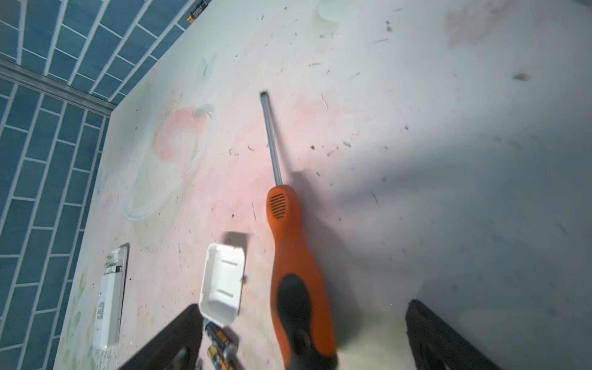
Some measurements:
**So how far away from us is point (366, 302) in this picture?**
11.3 centimeters.

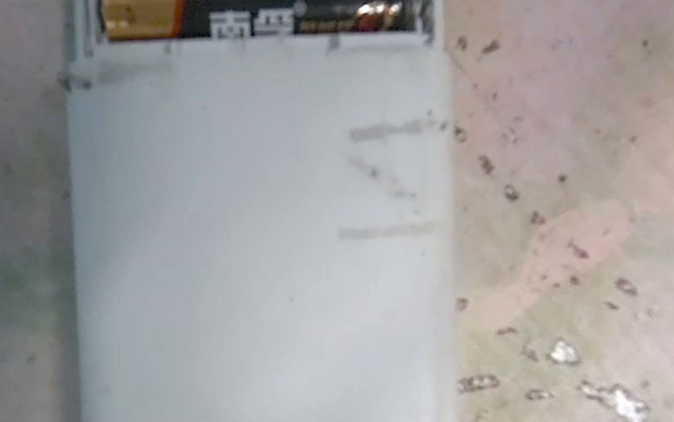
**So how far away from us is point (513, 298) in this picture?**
9.7 centimeters.

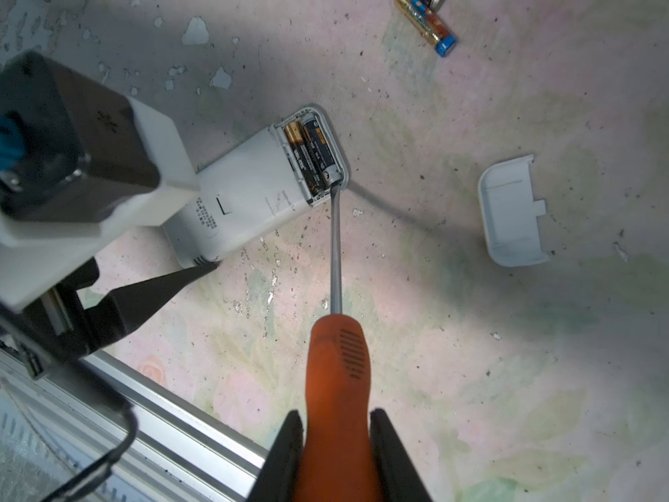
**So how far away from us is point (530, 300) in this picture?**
17.1 centimeters.

